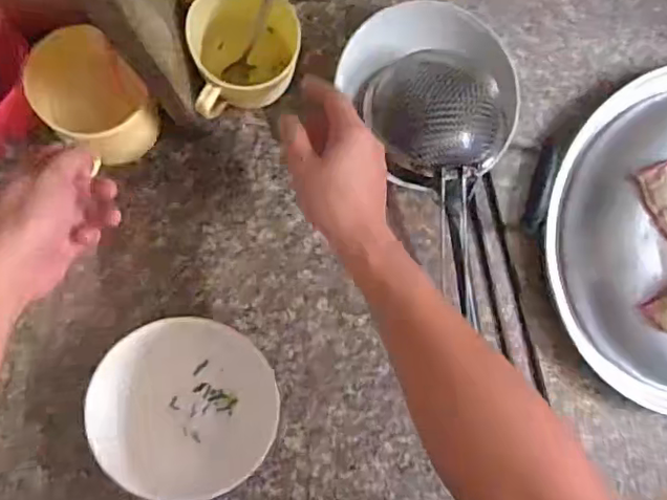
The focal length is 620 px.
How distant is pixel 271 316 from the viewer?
2.154ft

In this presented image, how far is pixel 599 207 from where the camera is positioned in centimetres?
63.7

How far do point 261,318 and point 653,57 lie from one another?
0.528 metres

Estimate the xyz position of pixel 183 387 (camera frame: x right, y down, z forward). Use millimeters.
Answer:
(-149, 137, 634)

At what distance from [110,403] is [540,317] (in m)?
0.448

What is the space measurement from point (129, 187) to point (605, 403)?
0.566 metres

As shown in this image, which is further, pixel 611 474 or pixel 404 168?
pixel 611 474

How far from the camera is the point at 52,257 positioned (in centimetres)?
50.8

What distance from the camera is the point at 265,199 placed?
65.5 centimetres

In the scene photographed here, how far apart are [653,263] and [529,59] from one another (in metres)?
0.264

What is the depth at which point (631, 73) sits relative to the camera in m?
0.690

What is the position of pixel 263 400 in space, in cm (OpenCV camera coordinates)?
(-7.2, 15.7, 65.2)

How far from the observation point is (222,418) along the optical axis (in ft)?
2.110

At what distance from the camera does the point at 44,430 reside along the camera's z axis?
0.631m

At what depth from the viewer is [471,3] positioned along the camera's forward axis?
687 millimetres

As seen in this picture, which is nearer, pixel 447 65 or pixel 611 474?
pixel 447 65

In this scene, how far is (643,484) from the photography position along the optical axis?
0.693m

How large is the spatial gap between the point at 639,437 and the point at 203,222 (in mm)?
553

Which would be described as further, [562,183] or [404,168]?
[562,183]

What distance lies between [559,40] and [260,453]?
0.557 metres

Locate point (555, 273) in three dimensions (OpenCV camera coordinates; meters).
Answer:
(0.239, 0.025, 0.655)
